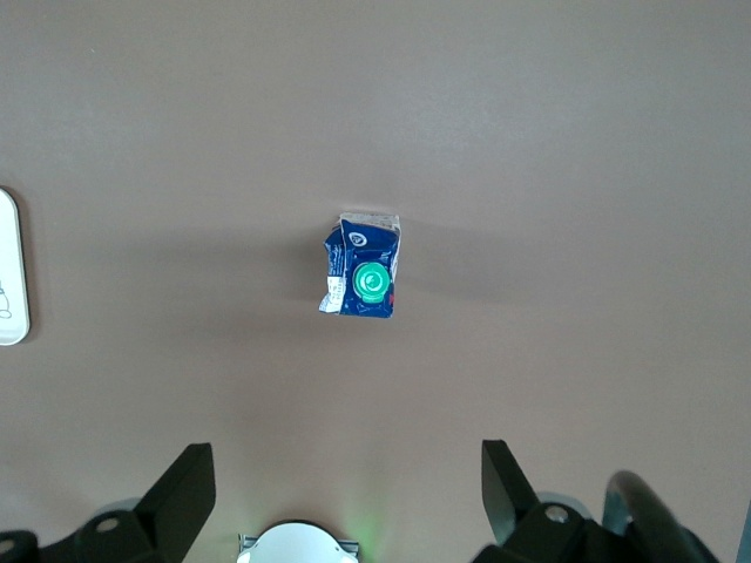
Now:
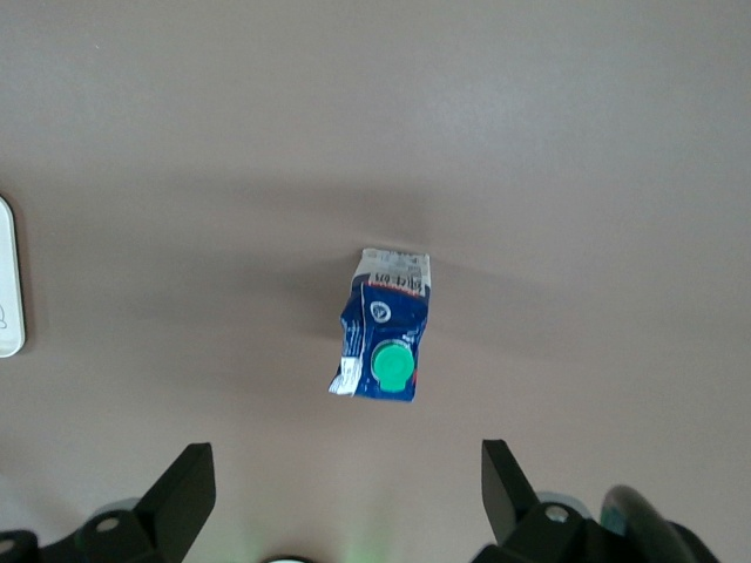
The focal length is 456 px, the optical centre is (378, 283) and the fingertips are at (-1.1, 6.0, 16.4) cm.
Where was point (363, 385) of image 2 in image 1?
[347, 304]
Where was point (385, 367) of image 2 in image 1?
[365, 282]
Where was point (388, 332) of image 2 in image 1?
[366, 253]
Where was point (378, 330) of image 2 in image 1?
[357, 251]
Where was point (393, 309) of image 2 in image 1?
[369, 237]
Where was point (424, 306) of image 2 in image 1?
[394, 236]
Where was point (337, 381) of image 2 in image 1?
[325, 299]
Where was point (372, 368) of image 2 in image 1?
[354, 286]
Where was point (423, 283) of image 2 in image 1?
[393, 225]
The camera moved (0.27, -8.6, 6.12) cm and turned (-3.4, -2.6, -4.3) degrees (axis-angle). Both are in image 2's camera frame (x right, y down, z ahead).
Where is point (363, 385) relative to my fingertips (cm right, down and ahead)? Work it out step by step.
Match in image 1: (347, 304)
Lens distortion: small
With the camera's turn undone = (347, 304) rotated by (3.4, 2.6, 4.3) degrees = (367, 275)
Shift in y = 275 − 385 = -110 px
Pixels from centre = 275 − 283 = -8 px
Depth = (focal length × move down − pixels from centre × move ahead) / shift = (456 × (-8.6) − (-8) × 6.12) / (-110) = (-3921.6 − (-48.96)) / (-110) = -3872.64 / (-110) = 35.2 cm
Right of the camera = (x − centre x) × depth / focal length = (363 − 378) × 35.2 / 456 = -1.2 cm
Down from the camera = (y − centre y) × depth / focal length = (385 − 283) × 35.2 / 456 = 7.9 cm
Offset = (right, down, depth) − fingertips = (-1.2, 7.9, 35.2) − (-1.1, 6.0, 16.4) = (-0.1, 1.9, 18.8) cm
Is that point where the fingertips would close? no
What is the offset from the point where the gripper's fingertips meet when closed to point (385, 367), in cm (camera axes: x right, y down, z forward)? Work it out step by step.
Match in image 1: (365, 282)
Lens distortion: small
With the camera's turn undone = (365, 282) rotated by (3.4, 2.6, 4.3) degrees = (387, 255)
Shift in y = 255 − 367 = -112 px
Pixels from centre = 255 − 283 = -28 px
Depth = (focal length × move down − pixels from centre × move ahead) / shift = (456 × (-8.6) − (-28) × 6.12) / (-112) = (-3921.6 − (-171.36)) / (-112) = -3750.24 / (-112) = 33.5 cm
Right of the camera = (x − centre x) × depth / focal length = (385 − 378) × 33.5 / 456 = 0.5 cm
Down from the camera = (y − centre y) × depth / focal length = (367 − 283) × 33.5 / 456 = 6.2 cm
Offset = (right, down, depth) − fingertips = (0.5, 6.2, 33.5) − (-1.1, 6.0, 16.4) = (1.6, 0.2, 17.1) cm
Is that point where the fingertips would close? no
